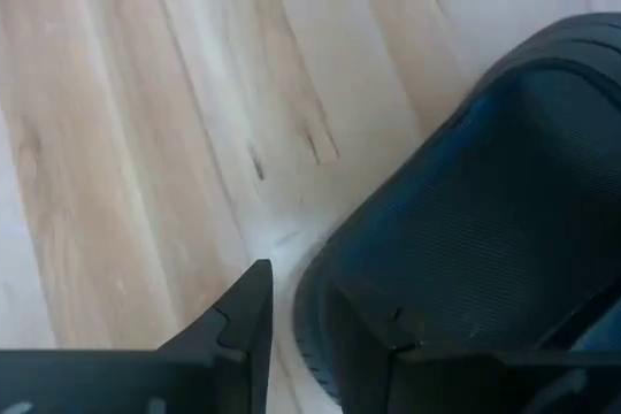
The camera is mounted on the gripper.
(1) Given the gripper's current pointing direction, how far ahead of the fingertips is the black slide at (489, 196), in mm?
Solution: 29 mm
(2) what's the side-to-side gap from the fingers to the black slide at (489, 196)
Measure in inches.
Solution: 2.8 in to the right
